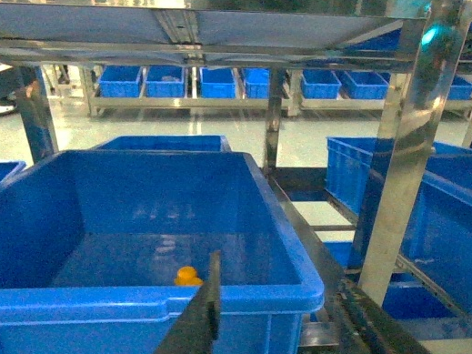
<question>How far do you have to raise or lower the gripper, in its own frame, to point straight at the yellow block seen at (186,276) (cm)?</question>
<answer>The gripper should go 25 cm down.</answer>
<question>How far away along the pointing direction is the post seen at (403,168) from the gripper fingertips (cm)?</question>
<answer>24 cm or so.</answer>
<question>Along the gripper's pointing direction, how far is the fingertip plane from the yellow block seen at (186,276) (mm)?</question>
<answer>Approx. 302 mm.</answer>
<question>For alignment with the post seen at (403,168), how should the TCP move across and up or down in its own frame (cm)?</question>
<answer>You'd move 15 cm to the right and 7 cm down.</answer>
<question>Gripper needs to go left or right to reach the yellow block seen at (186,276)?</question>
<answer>From what I can see, left.</answer>
